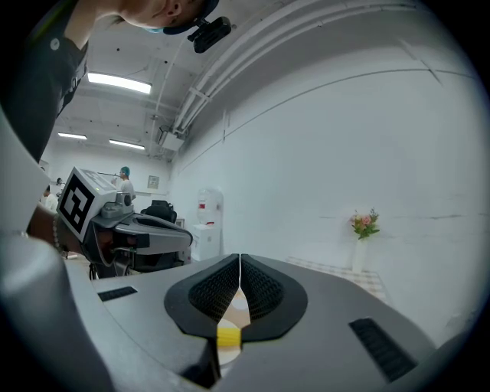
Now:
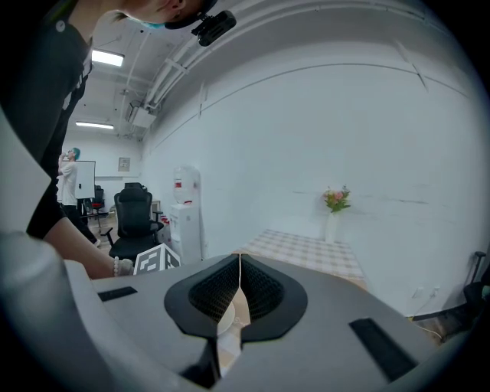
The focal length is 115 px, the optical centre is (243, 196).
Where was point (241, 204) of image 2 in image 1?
[263, 228]
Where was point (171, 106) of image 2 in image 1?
[197, 132]
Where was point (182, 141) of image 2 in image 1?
[207, 164]
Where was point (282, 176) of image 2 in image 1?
[305, 200]
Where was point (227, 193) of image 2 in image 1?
[249, 216]
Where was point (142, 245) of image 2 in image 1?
[162, 261]
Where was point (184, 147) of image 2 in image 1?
[209, 170]
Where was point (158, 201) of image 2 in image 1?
[183, 219]
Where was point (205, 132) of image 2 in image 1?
[229, 156]
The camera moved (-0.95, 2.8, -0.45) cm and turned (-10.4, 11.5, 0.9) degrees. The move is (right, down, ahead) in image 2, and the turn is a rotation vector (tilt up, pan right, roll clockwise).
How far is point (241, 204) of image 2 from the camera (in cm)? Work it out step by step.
Match in image 1: (263, 228)
Lens distortion: small
With the camera's turn undone = (263, 228) rotated by (10.4, -11.5, -0.9) degrees = (240, 206)
Parallax in y = 206 - 204 = 2 px, too small to triangulate
Estimated depth ~ 104.5 cm
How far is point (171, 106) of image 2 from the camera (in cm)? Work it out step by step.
Match in image 1: (197, 132)
Lens distortion: too large to triangulate
Estimated depth ~ 197.1 cm
